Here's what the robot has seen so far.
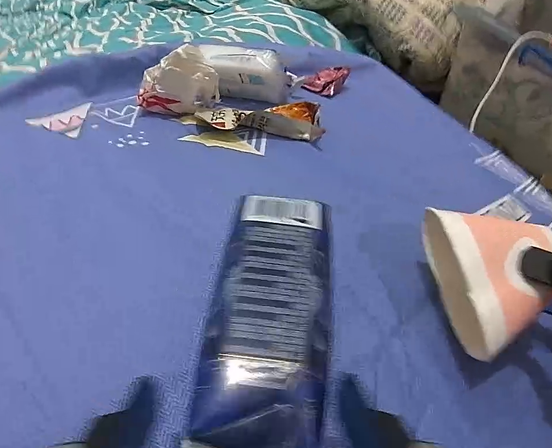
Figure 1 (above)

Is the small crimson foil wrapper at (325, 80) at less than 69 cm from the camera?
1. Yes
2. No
1
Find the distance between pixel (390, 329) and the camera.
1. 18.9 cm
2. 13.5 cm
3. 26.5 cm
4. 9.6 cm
1
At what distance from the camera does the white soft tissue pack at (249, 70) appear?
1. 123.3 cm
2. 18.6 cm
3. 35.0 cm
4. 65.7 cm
3
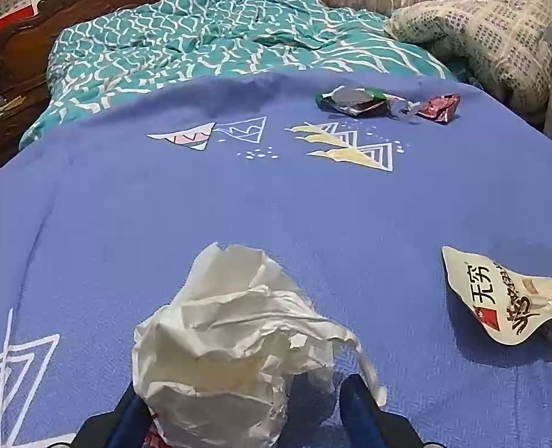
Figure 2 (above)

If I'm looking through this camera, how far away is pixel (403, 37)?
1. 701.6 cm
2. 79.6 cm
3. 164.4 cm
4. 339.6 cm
2
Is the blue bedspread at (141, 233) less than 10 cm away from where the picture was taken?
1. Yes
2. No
2
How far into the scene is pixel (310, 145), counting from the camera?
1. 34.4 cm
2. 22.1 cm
1
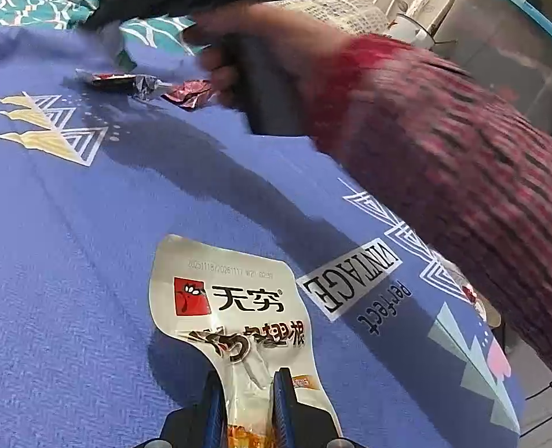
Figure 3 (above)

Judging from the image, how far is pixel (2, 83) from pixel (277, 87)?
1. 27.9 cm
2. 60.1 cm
1
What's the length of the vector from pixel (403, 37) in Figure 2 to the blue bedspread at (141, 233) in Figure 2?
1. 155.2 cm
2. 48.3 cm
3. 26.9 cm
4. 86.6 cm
4
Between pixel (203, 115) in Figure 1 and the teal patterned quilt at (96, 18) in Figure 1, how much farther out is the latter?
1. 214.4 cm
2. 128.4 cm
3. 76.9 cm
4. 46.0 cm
4
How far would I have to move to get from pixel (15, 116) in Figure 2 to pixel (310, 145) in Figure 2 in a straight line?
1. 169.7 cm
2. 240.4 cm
1
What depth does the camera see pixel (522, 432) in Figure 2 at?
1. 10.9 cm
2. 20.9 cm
1
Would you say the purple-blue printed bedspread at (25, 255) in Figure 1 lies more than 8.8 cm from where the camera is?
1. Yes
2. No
1
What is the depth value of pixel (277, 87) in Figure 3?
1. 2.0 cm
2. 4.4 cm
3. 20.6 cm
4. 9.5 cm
3
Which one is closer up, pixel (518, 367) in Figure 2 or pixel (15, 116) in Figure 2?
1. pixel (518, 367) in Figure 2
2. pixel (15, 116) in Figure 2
1
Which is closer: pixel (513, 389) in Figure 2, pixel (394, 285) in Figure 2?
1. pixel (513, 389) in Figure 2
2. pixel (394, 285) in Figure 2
1
